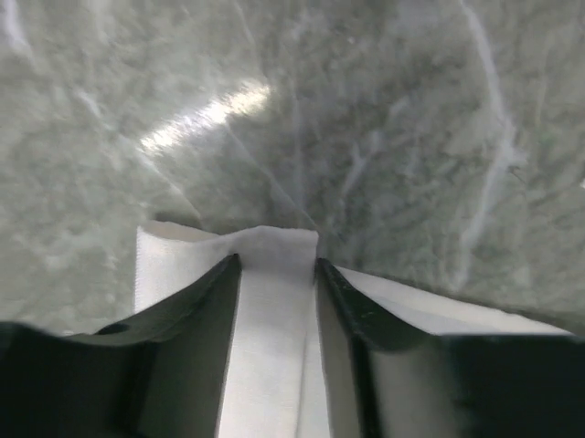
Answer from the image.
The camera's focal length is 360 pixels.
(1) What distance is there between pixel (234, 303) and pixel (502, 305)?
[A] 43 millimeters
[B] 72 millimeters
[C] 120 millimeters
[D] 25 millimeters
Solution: C
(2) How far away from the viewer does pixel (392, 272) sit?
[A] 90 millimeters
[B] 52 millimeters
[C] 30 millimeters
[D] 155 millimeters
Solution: D
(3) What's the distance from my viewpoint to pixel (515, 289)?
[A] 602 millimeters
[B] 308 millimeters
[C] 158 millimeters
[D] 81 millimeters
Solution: C
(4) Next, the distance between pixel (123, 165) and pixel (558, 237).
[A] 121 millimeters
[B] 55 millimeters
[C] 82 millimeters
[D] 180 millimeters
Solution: D
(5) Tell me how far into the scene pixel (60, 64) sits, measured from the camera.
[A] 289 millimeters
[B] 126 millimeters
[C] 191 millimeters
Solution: B
